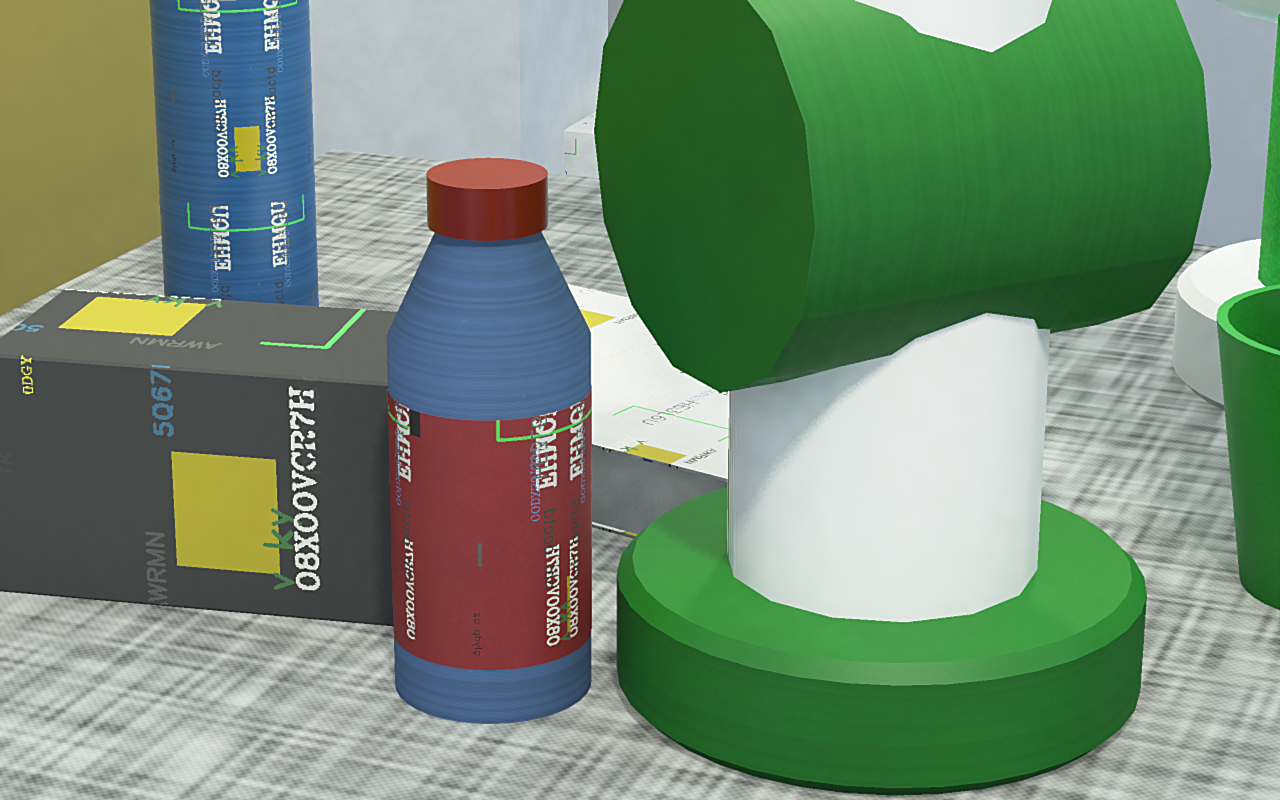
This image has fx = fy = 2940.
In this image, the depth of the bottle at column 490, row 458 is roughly 721 mm.
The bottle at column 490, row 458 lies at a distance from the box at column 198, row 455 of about 112 mm.
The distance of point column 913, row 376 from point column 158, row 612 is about 236 mm.
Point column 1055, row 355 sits 1026 mm from the camera.
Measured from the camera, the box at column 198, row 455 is 796 mm away.
